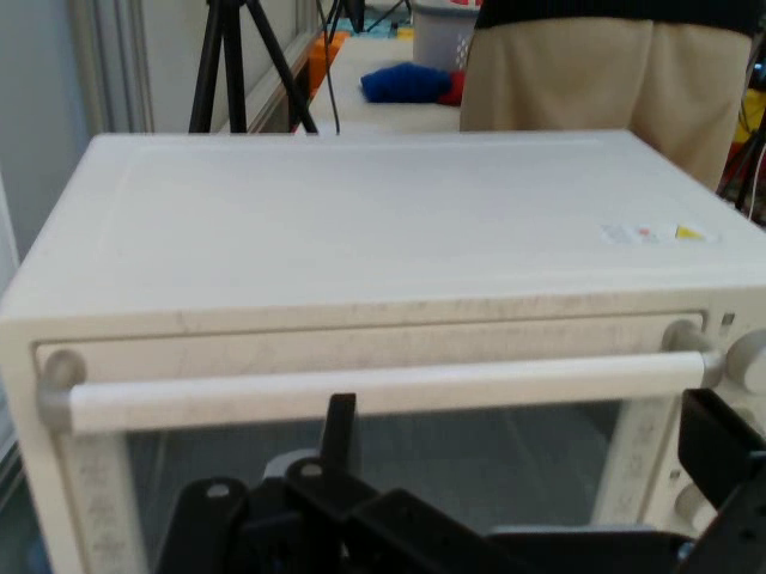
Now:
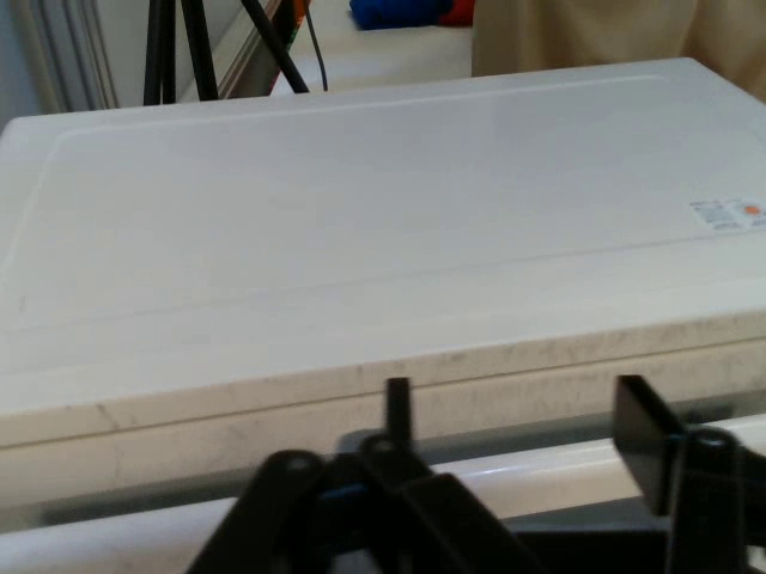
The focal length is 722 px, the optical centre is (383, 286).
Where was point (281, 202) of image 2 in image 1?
[302, 206]
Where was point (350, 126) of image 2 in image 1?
[356, 160]
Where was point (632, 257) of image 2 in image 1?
[552, 255]
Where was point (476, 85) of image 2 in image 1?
[459, 138]
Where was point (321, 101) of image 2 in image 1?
[336, 140]
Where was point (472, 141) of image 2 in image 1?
[448, 176]
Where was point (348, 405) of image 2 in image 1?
[344, 333]
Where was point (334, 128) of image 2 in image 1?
[344, 161]
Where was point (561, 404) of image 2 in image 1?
[494, 350]
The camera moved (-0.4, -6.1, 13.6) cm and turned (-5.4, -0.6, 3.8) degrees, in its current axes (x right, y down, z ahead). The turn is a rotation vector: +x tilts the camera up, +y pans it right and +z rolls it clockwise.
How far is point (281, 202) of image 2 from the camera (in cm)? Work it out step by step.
Same point in image 1: (302, 206)
Lens distortion: small
With the camera's turn undone = (302, 206) rotated by (5.4, 0.6, -3.8) degrees = (301, 142)
Shift in y = 142 - 202 = -60 px
Pixels from centre = 142 - 286 = -144 px
Depth = (focal length × move down - pixels from centre × move ahead) / shift = (722 × (-6.1) - (-144) × 13.6) / (-60) = (-4404.2 - (-1958.4)) / (-60) = -2445.8 / (-60) = 40.8 cm
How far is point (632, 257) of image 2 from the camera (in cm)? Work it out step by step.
Same point in image 1: (552, 255)
Lens distortion: small
With the camera's turn undone = (552, 255) rotated by (5.4, 0.6, -3.8) degrees = (557, 175)
Shift in y = 175 - 257 = -82 px
Pixels from centre = 175 - 286 = -111 px
Depth = (focal length × move down - pixels from centre × move ahead) / shift = (722 × (-6.1) - (-111) × 13.6) / (-82) = (-4404.2 - (-1509.6)) / (-82) = -2894.6 / (-82) = 35.3 cm
